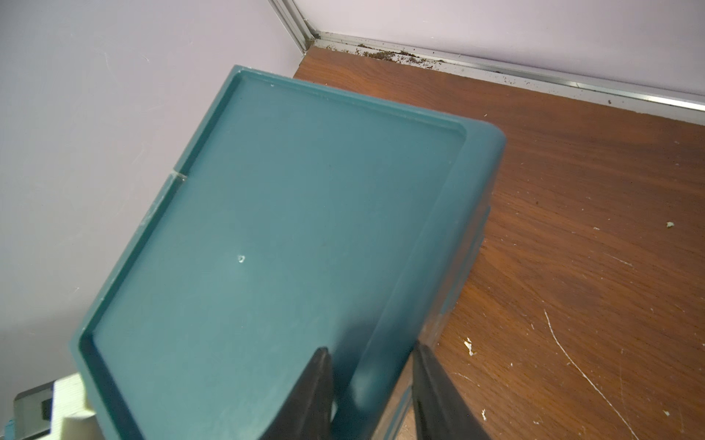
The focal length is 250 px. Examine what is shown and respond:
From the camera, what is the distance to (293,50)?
563 millimetres

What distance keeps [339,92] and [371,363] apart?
0.13m

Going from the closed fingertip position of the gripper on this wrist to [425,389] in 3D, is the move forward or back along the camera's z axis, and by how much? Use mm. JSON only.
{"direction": "back", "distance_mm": 26}

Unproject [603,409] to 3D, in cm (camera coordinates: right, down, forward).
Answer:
(22.1, 15.8, 22.0)

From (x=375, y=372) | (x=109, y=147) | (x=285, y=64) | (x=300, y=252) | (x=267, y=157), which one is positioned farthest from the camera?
(x=285, y=64)

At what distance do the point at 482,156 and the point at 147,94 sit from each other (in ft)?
1.65

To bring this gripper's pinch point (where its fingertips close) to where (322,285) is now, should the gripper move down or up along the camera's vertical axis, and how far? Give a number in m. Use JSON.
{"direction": "up", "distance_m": 0.021}

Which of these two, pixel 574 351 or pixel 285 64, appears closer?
pixel 574 351

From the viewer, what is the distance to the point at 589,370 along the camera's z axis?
0.753ft

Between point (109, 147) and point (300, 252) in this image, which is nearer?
point (300, 252)

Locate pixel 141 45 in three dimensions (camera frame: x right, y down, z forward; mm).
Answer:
(-319, -242, 364)

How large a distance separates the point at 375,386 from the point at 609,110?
1.302 ft

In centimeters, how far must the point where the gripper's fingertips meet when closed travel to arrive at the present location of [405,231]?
5.3

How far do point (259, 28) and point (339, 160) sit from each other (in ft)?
1.67

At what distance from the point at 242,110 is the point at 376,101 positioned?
108 millimetres

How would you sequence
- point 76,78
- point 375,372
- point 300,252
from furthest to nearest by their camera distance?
point 76,78 > point 300,252 > point 375,372

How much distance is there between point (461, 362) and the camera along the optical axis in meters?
0.27

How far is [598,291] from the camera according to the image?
24.5 cm

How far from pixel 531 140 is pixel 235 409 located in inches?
15.20

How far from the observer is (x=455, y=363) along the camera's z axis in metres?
0.27

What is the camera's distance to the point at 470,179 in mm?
96

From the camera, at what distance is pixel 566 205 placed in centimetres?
27.8

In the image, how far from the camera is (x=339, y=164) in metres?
0.14

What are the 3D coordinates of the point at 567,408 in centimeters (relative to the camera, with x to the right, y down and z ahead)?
(19.6, 16.3, 22.8)

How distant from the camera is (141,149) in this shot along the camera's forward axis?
0.41 m

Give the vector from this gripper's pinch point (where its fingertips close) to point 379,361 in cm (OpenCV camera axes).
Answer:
(0.8, -0.4, -0.8)
